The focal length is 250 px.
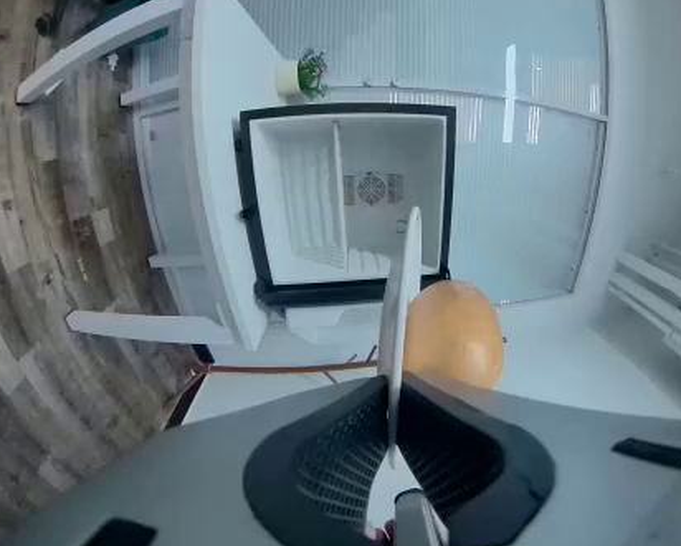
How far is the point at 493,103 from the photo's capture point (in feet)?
2.529

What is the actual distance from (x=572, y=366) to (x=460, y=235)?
1.022 meters

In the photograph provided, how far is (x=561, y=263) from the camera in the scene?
1081 mm

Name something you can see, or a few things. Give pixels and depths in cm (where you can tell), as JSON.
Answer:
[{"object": "plate", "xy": [402, 293]}, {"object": "small plant", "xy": [306, 75], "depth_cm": 71.2}, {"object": "food", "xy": [452, 333], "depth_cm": 11.4}]

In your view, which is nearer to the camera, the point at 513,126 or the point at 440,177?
the point at 440,177

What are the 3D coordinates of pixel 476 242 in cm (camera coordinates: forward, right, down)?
(106.4, 64.6, -14.0)

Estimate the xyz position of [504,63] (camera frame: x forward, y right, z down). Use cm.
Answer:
(68.0, 65.0, -88.3)

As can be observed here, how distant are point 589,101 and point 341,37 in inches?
48.60

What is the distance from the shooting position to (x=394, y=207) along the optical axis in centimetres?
71.8

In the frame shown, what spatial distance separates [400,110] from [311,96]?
0.514 m

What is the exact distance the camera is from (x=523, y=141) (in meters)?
0.828

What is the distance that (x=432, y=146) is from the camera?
0.504m

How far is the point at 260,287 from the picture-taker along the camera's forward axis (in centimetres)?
60.9

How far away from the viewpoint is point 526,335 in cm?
124.5

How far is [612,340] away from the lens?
1016mm

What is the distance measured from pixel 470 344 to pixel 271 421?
93 mm

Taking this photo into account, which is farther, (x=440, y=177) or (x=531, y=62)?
(x=531, y=62)

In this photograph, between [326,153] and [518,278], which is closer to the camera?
[326,153]
